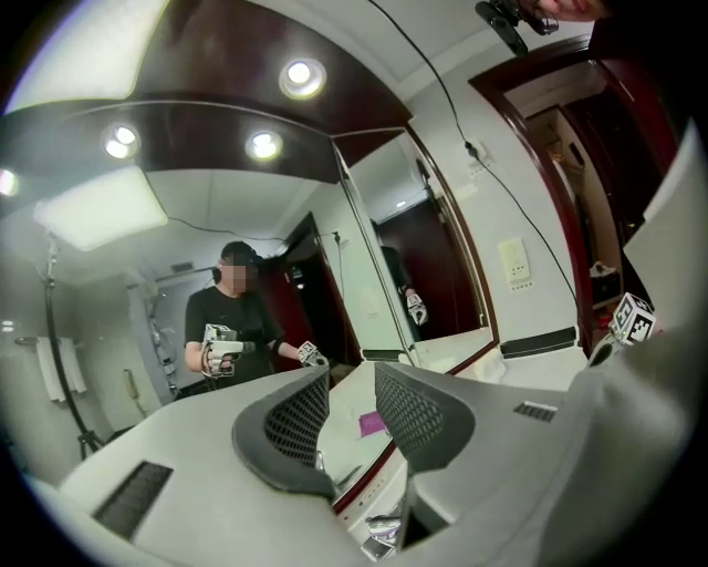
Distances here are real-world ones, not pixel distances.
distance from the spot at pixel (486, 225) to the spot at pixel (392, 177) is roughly 51 centimeters
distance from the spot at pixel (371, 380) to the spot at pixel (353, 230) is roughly 88 centimeters
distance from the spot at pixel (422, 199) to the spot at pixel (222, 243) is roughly 171 centimeters
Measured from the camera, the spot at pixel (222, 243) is 137 centimeters away.
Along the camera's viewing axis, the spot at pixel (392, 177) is 78 centimeters out.
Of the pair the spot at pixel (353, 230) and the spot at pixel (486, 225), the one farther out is the spot at pixel (353, 230).
